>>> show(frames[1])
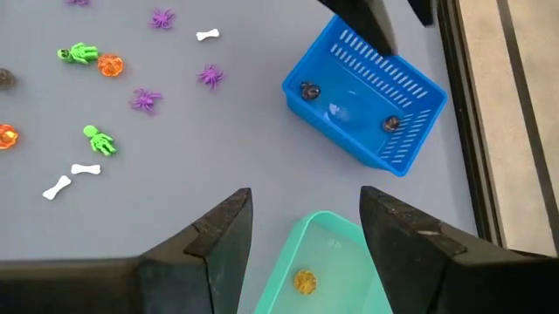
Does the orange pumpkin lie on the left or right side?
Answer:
left
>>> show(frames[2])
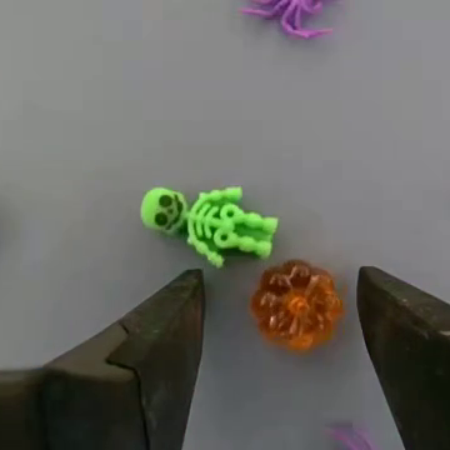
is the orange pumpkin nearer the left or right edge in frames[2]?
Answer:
right
